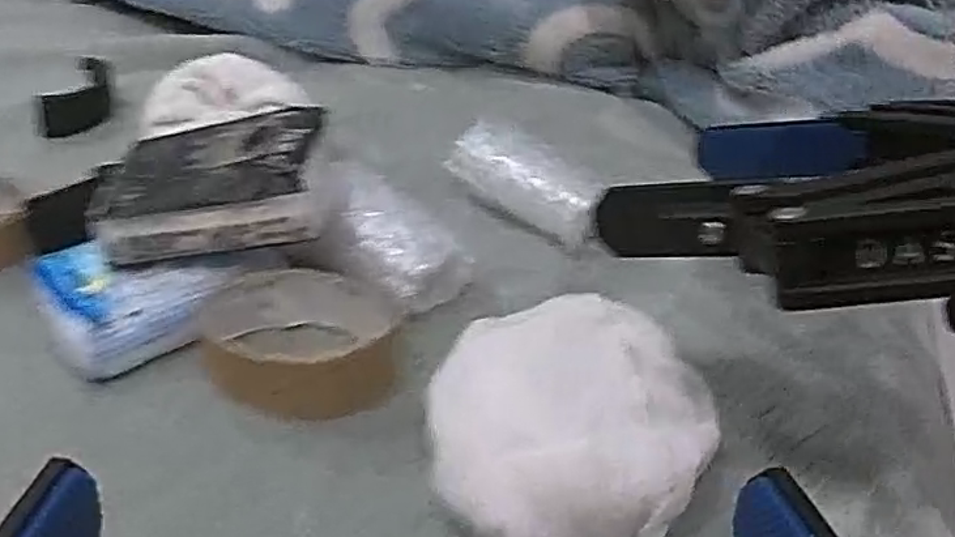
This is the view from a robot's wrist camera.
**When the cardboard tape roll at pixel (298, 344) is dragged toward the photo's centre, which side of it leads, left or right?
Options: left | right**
right

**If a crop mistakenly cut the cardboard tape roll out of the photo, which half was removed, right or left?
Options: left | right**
left

